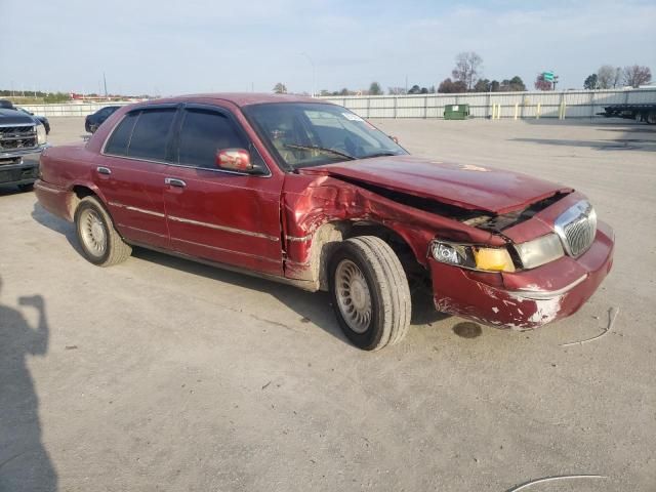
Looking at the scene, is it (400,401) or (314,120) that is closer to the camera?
(400,401)

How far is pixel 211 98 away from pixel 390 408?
2873 mm

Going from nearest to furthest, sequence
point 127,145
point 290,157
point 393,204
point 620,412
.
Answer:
1. point 620,412
2. point 393,204
3. point 290,157
4. point 127,145

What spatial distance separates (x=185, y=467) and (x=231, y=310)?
5.95ft

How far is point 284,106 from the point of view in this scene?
14.1 ft

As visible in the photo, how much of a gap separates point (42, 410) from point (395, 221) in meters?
2.29

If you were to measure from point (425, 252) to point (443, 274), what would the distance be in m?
0.17

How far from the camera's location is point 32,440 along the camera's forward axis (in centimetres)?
262

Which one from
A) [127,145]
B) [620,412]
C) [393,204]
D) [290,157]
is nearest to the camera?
[620,412]

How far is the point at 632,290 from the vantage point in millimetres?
4293

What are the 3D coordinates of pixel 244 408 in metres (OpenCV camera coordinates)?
(-0.46, 0.90, 2.86)

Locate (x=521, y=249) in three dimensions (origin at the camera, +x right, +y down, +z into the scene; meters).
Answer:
(1.06, 0.02, 2.84)

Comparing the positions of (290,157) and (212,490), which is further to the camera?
(290,157)

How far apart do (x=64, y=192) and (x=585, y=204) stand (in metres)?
4.96

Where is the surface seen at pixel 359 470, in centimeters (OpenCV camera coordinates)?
(14, 103, 236)

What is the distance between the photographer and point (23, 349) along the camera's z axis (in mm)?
3584

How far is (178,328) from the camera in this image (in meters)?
3.86

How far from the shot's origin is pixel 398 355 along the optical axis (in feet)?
11.0

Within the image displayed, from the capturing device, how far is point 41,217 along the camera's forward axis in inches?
302

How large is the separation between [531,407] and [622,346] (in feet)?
3.39

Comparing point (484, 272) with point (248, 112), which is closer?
point (484, 272)

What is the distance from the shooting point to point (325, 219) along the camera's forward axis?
11.8 feet

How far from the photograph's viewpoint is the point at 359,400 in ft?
9.50
